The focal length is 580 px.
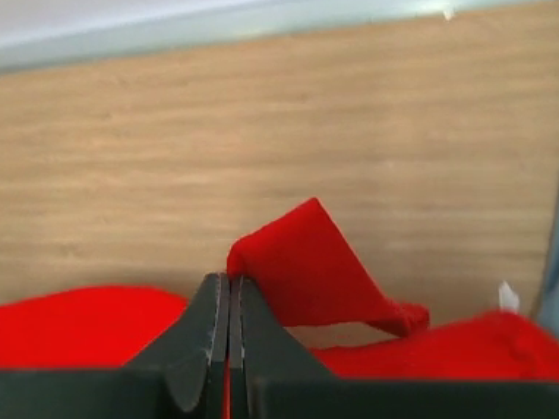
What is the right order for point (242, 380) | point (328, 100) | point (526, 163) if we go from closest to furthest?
point (242, 380) → point (526, 163) → point (328, 100)

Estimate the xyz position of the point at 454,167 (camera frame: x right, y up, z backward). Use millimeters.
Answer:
(104, 25, -352)

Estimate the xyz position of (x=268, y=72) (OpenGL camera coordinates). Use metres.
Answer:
(-0.009, 0.098, -0.414)

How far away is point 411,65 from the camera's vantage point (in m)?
0.378

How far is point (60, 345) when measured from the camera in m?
0.384

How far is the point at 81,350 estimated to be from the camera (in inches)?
14.98

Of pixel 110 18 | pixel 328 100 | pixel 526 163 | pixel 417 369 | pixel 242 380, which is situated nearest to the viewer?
pixel 242 380

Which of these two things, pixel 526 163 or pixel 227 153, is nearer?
pixel 526 163

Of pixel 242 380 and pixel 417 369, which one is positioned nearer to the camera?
pixel 242 380

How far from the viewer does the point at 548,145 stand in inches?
13.30

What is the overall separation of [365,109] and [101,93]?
0.220 meters

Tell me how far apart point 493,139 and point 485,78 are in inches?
1.59

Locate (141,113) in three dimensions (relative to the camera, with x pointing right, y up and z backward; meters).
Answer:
(-0.109, 0.075, -0.444)

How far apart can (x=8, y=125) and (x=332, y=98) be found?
29.4 centimetres

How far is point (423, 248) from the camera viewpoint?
0.347 meters

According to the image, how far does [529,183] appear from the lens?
1.103ft

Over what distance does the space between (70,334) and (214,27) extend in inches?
10.30

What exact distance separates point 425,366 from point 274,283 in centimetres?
16.9

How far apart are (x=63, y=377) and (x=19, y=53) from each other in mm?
568

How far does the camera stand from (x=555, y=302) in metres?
0.299

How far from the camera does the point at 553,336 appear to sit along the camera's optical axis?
300 millimetres

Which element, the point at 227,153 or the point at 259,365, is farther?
the point at 227,153

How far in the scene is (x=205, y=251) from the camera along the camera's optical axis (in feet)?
1.296
